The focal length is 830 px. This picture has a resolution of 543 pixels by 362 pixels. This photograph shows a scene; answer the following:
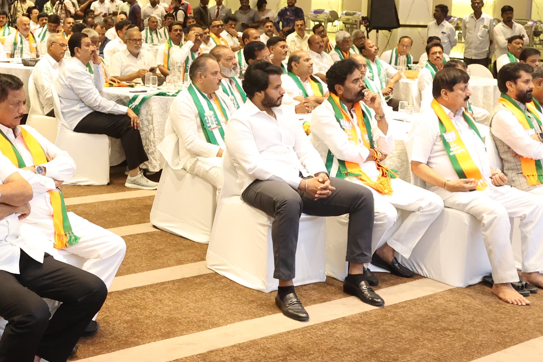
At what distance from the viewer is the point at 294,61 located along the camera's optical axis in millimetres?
5918

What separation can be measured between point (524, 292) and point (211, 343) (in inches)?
74.8

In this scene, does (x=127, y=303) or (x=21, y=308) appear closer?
(x=21, y=308)

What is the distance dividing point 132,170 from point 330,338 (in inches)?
128

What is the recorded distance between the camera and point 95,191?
20.9 ft

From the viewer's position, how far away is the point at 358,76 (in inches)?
180

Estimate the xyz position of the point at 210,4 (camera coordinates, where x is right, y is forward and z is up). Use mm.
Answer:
(-1556, 20945, 4528)

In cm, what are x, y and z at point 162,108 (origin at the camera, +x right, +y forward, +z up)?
(-89, 664, 58)

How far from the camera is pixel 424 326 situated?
13.7ft

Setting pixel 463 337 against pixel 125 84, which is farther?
pixel 125 84

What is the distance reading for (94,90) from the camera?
20.7ft

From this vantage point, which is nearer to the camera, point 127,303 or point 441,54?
point 127,303

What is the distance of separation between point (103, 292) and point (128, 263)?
167cm

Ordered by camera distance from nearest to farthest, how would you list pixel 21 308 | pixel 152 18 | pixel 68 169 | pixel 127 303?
1. pixel 21 308
2. pixel 68 169
3. pixel 127 303
4. pixel 152 18

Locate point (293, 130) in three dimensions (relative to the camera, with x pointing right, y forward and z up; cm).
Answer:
(11, 448, 27)

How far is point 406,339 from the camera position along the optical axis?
4.01 meters

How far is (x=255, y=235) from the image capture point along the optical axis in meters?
4.45

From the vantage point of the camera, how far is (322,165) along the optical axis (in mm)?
4547

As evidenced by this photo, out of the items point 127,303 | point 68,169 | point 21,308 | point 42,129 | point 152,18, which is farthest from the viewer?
point 152,18

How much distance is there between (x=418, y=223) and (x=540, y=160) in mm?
882

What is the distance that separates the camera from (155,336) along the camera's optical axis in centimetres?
377

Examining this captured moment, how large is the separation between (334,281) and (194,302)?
92 centimetres

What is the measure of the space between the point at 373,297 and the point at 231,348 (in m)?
0.99
